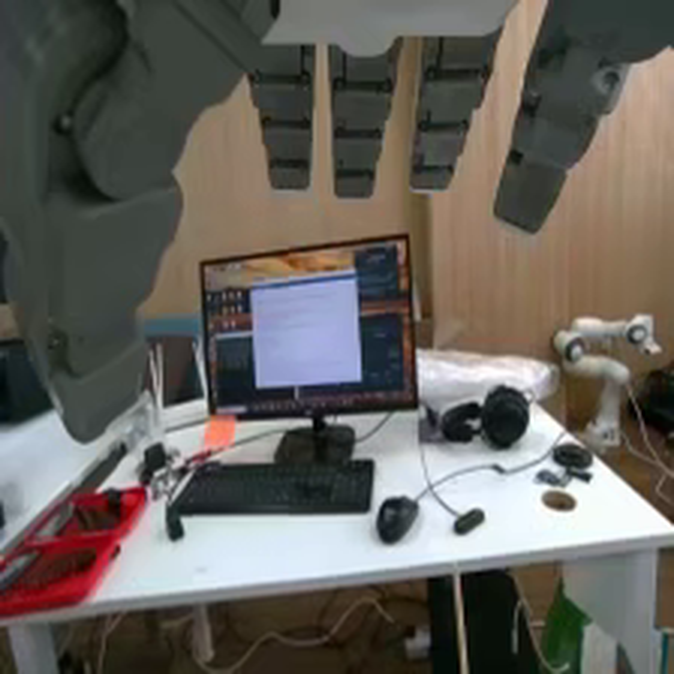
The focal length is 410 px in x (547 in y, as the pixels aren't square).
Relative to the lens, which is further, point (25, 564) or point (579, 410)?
point (579, 410)

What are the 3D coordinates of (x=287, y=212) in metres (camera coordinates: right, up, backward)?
(-0.340, 0.587, -2.603)

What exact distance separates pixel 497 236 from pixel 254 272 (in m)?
1.83

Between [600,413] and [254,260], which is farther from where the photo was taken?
[600,413]

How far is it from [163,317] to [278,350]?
75.20 inches

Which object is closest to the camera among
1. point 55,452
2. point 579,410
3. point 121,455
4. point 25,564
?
point 25,564

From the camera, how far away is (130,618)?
1.63m

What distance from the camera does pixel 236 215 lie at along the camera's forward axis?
2.60 meters

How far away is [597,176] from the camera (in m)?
2.44

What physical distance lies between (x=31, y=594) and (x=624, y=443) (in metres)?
2.93

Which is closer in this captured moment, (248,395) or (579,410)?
(248,395)

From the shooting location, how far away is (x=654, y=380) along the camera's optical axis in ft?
8.65

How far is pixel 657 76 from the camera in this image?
2395 mm

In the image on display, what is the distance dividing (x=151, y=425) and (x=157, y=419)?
31 millimetres

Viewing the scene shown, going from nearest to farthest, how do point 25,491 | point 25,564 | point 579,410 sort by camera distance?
point 25,564 < point 25,491 < point 579,410

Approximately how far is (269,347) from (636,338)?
232.2 centimetres

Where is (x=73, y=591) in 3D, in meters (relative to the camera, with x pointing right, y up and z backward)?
(-0.449, -0.324, -0.686)

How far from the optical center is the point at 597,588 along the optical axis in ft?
2.38

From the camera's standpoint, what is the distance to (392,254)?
3.240 ft

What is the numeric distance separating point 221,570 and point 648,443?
2752 millimetres

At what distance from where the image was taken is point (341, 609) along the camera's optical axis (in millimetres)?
1599

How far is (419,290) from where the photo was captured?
2.65 meters

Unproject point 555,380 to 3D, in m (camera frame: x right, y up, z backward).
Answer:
(0.593, -0.094, -1.137)
